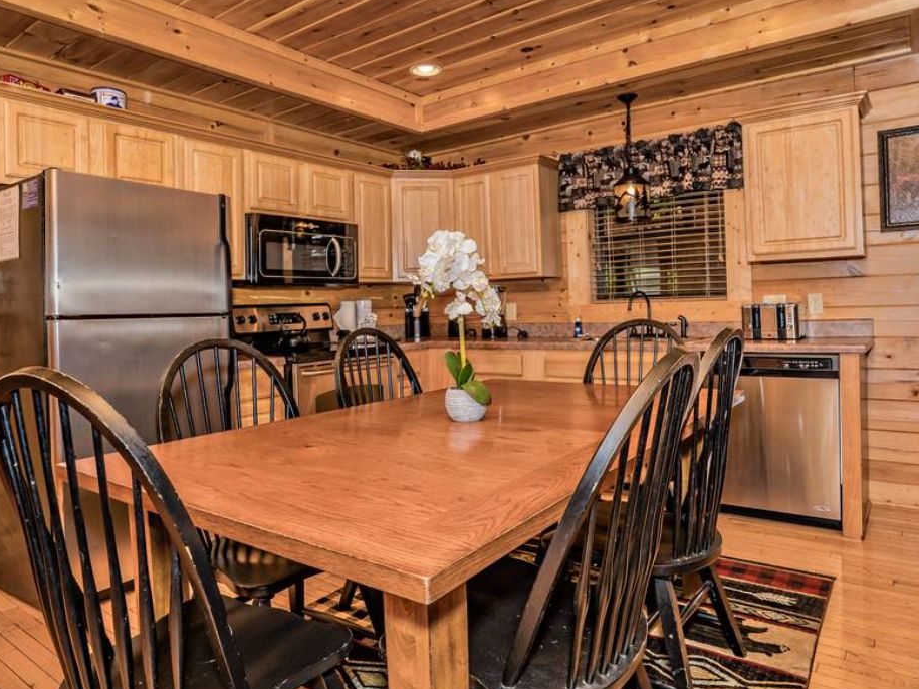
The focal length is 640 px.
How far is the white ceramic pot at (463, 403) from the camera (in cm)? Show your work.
Opposite edges: (443, 406), (487, 406)
True size ≈ 12.3 cm
Apparent size = 487 - 443 = 44 px
Distance from the camera = focal length * true size / apparent size = 640 * 12.3 / 44 = 178.9 cm
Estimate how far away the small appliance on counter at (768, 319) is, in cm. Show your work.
Opposite edges: (742, 324), (801, 322)
True size ≈ 31.5 cm
Apparent size = sqrt((801 - 742)^2 + (324 - 322)^2) = 59 px
Distance from the camera = focal length * true size / apparent size = 640 * 31.5 / 59 = 341.7 cm
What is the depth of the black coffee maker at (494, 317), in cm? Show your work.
Opposite edges: (494, 285), (494, 339)
True size ≈ 38.5 cm
Apparent size = 339 - 285 = 54 px
Distance from the camera = focal length * true size / apparent size = 640 * 38.5 / 54 = 456.3 cm
